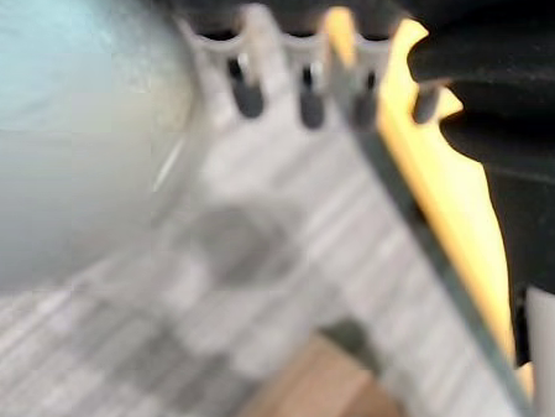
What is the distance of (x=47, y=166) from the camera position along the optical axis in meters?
0.093

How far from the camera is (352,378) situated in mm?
538

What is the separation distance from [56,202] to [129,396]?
54.0 cm

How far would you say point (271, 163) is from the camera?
1.971ft

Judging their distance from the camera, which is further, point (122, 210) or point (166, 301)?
point (166, 301)

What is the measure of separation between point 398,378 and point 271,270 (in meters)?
0.394

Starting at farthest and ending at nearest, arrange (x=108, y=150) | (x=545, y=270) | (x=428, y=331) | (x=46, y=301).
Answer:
(x=428, y=331) > (x=46, y=301) > (x=108, y=150) > (x=545, y=270)

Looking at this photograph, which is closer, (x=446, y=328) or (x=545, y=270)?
(x=545, y=270)

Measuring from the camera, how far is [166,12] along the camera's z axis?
97 mm

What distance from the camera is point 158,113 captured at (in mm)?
105

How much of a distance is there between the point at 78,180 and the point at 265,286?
535 mm

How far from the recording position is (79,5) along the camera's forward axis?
8.6cm

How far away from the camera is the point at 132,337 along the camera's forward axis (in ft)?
1.780

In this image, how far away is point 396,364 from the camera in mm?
759

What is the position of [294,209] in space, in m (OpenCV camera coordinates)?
(0.030, 0.002, 0.625)

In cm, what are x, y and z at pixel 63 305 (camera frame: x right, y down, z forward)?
(-26.5, 12.1, 50.9)

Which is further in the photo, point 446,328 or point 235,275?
point 446,328

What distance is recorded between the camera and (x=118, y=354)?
1.763 feet

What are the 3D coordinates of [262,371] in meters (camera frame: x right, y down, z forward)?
(-0.022, 0.269, 0.630)

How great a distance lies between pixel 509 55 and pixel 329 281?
645 millimetres

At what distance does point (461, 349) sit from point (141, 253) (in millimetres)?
749

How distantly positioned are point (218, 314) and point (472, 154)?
22.24 inches

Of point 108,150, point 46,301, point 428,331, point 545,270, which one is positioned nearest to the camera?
point 545,270
